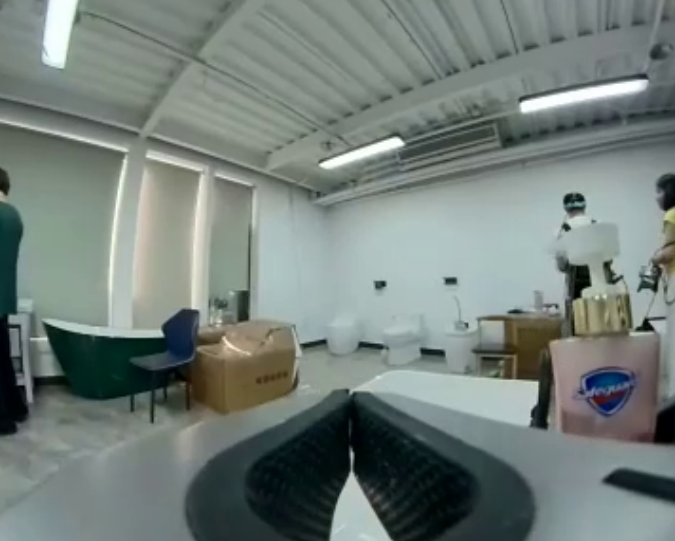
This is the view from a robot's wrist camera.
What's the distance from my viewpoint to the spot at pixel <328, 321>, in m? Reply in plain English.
The spot at pixel <328, 321> sits about 5.32 m away.

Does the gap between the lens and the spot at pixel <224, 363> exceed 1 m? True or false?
True

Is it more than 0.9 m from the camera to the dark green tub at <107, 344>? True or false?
True

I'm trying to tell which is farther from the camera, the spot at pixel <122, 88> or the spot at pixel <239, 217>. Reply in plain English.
I'd go with the spot at pixel <239, 217>.

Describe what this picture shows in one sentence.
A black gripper is in the foreground near a pink pump bottle, in a white room with a green bathtub, a blue chair, a cardboard box, toilets along the wall and a few people standing around.

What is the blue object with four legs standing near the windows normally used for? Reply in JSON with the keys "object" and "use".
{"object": "chair", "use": "sitting on"}

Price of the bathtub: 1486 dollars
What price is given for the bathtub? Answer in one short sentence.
The bathtub's price is given as 1486 dollars.

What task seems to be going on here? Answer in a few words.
Possibly handling a pink soap bottle

